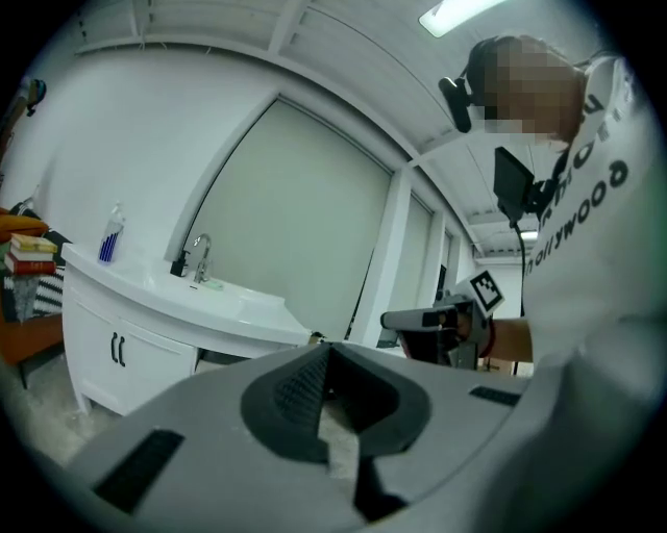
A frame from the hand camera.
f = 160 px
[request] Please give distance of pixel <241, 161> from pixel <425, 227>. Use meters. A rough figure will do.
[reply] 2.4 m.
[request] From this vantage point, how far off is pixel <384, 250> in meters? A rough figure will do.
[reply] 1.5 m.
[request] Give an estimate of the distance between pixel <341, 204> and pixel <323, 180>. Use meters. A rough figure will do.
[reply] 0.3 m.
[request] Is it pixel <353, 156> or pixel <425, 227> that's closer to the camera?
[reply] Pixel <353, 156>.
[request] What distance separates pixel <323, 180> from the camera in meters? A rough figure will do.
[reply] 1.3 m.
[request] Give me the depth of pixel <241, 161>. Use meters. A rough figure will do.
[reply] 1.0 m.
[request] Please report the distance between the lens and pixel <342, 182>. Use meters. A rough figure will do.
[reply] 1.4 m.
[request] What's the distance between pixel <384, 250> and pixel <342, 182> in meters? A rough figure will do.
[reply] 0.8 m.
